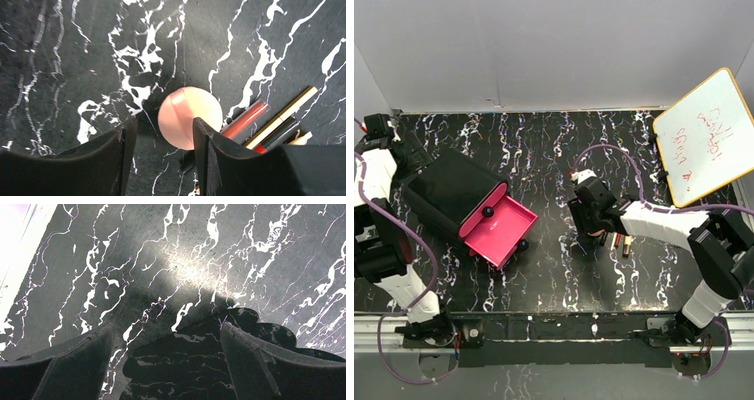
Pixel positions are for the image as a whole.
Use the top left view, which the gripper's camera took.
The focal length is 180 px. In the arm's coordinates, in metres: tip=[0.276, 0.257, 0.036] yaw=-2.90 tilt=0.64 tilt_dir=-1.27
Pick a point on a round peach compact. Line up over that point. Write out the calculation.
Round peach compact: pixel (186, 116)
Going straight down, the gripper lands at: (164, 116)
Error right in the picture: about 0.019 m
Error up in the picture: about 0.002 m
Picture right, in the arm's axes = (cos(yaw), sin(yaw)) = (cos(-2.90), sin(-2.90)) = (-0.971, -0.239)
Picture up, in the arm's axes = (-sin(yaw), cos(yaw)) = (0.239, -0.971)
Move = error right * picture right + error up * picture up = 0.019 * (-0.971, -0.239) + 0.002 * (0.239, -0.971) = (-0.018, -0.006) m
Goal = tip + move = (0.276, 0.257) + (-0.018, -0.006) = (0.258, 0.251) m
Length of the move = sqrt((-0.018)^2 + (-0.006)^2) = 0.019 m
Lined up before the move (within 0.02 m)? 0.019 < 0.02, so yes
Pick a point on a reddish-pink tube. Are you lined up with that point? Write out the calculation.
Reddish-pink tube: pixel (245, 120)
Going straight down, the gripper lands at: (164, 116)
Error right in the picture: about 0.073 m
Error up in the picture: about -0.004 m
Picture right, in the arm's axes = (cos(yaw), sin(yaw)) = (cos(-2.90), sin(-2.90)) = (-0.971, -0.239)
Picture up, in the arm's axes = (-sin(yaw), cos(yaw)) = (0.239, -0.971)
Move = error right * picture right + error up * picture up = 0.073 * (-0.971, -0.239) + (-0.004) * (0.239, -0.971) = (-0.072, -0.014) m
Goal = tip + move = (0.276, 0.257) + (-0.072, -0.014) = (0.204, 0.243) m
Length of the move = sqrt((-0.072)^2 + (-0.014)^2) = 0.073 m
Lined up (within 0.02 m)? 0.073 >= 0.02, so no
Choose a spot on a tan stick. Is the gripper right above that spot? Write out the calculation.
Tan stick: pixel (281, 112)
Going straight down, the gripper lands at: (164, 116)
Error right in the picture: about 0.110 m
Error up in the picture: about 0.002 m
Picture right, in the arm's axes = (cos(yaw), sin(yaw)) = (cos(-2.90), sin(-2.90)) = (-0.971, -0.239)
Picture up, in the arm's axes = (-sin(yaw), cos(yaw)) = (0.239, -0.971)
Move = error right * picture right + error up * picture up = 0.110 * (-0.971, -0.239) + 0.002 * (0.239, -0.971) = (-0.106, -0.028) m
Goal = tip + move = (0.276, 0.257) + (-0.106, -0.028) = (0.170, 0.229) m
Length of the move = sqrt((-0.106)^2 + (-0.028)^2) = 0.110 m
Lined up (within 0.02 m)? 0.110 >= 0.02, so no
